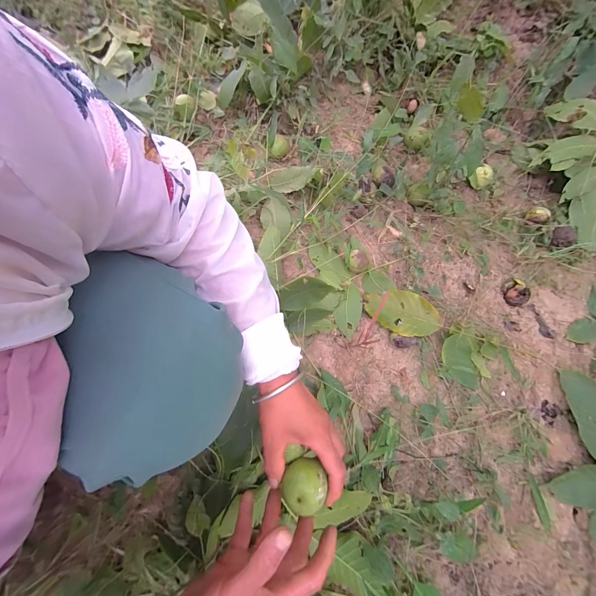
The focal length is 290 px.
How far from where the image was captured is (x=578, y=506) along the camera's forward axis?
1.511 feet

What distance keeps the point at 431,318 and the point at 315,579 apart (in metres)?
0.412

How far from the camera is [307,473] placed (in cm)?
26.7

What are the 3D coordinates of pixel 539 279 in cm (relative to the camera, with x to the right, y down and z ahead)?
(49.6, -3.9, 58.7)

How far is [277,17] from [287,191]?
1.123 feet

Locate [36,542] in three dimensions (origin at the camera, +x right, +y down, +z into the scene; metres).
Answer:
(-0.387, 0.362, 0.424)

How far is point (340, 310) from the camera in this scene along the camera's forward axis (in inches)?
21.09

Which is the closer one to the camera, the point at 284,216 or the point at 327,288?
the point at 327,288

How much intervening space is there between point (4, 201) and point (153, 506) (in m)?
0.526

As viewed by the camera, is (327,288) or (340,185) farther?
(340,185)

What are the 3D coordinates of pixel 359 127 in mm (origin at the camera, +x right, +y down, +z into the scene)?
(144, -396, 667)

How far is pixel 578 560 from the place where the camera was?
45.2 centimetres

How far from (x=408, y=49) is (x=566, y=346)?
0.717m

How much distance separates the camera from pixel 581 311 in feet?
1.865

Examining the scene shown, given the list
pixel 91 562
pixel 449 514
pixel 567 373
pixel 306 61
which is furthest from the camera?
pixel 306 61

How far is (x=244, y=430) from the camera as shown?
1.471 feet

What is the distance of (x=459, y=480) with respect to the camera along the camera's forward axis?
457mm

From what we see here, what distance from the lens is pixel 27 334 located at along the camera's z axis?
12.4 centimetres

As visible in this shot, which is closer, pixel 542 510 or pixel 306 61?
pixel 542 510

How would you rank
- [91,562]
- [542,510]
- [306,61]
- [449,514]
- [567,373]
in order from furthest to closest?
[306,61], [567,373], [542,510], [91,562], [449,514]

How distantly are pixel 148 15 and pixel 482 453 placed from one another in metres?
1.179

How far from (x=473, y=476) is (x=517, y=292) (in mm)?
341

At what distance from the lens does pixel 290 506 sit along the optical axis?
0.263 metres
